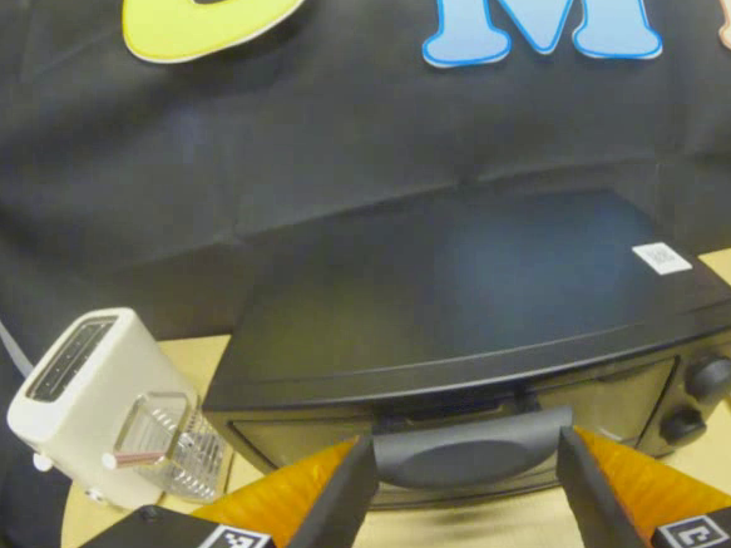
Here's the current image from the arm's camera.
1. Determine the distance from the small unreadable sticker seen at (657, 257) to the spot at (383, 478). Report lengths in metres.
Approximately 0.236 m
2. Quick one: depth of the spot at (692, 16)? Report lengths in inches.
Approximately 12.3 in
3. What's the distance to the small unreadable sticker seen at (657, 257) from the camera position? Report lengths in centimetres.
Approximately 22.2 cm
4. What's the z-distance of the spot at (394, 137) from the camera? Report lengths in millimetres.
Approximately 470 mm
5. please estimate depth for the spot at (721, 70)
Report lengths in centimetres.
Approximately 34.8 cm
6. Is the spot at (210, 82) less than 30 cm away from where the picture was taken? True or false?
False
